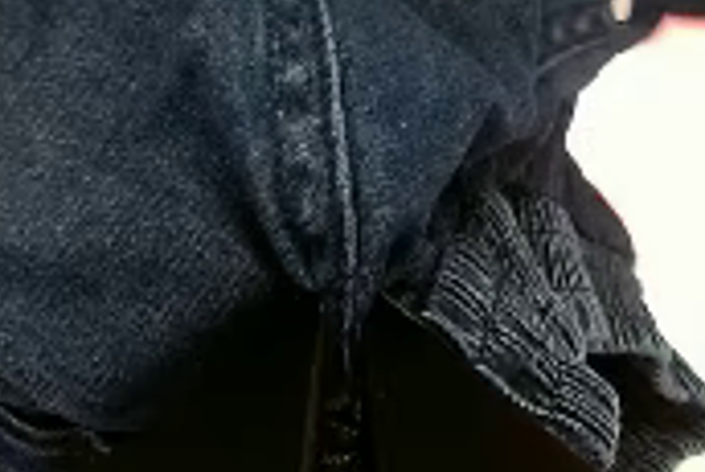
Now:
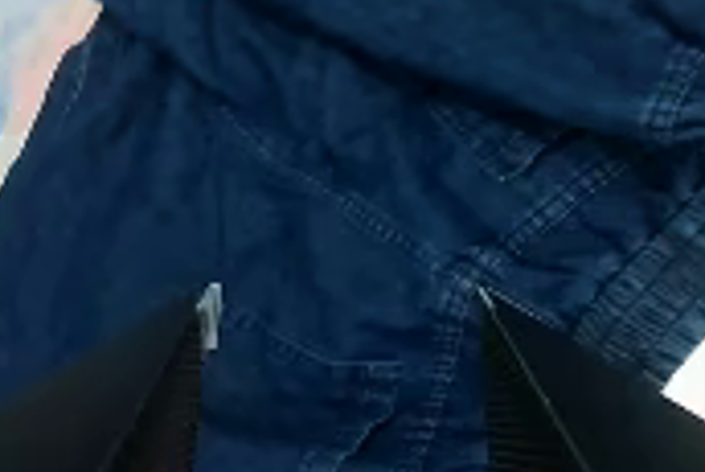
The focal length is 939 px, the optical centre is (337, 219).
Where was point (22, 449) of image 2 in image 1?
on the gripper
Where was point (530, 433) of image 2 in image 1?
on the gripper
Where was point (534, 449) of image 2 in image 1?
on the gripper
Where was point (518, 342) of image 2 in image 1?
on the gripper
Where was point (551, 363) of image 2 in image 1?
on the gripper
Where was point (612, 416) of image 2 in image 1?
on the gripper
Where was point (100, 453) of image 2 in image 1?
on the gripper
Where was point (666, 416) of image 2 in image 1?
on the gripper
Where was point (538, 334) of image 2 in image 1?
on the gripper
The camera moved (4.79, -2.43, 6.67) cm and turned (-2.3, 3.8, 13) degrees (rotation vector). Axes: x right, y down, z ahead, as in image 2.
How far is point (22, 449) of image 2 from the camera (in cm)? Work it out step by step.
Match in image 1: it moves with the camera, so can't triangulate
Estimated depth: about 10.3 cm
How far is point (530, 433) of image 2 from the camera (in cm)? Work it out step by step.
Match in image 1: it moves with the camera, so can't triangulate
Estimated depth: about 12.4 cm
